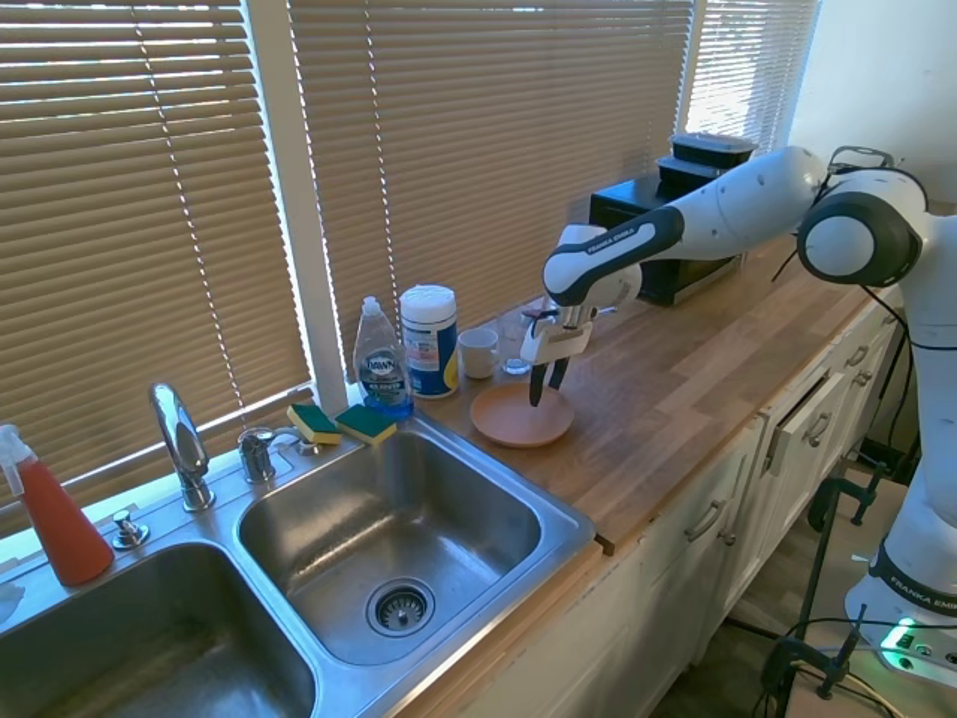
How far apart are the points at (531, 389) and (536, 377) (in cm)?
2.9
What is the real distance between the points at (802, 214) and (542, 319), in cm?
44.0
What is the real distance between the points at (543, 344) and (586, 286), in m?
0.172
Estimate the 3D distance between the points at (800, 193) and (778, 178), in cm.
3.2
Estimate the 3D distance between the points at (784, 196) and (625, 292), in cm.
30.1
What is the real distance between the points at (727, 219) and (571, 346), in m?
0.426
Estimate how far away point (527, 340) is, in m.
1.069
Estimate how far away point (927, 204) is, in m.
0.723
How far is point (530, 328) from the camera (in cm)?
106.7
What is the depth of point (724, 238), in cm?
81.5
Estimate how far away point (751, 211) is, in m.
0.774
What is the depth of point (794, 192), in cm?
73.8
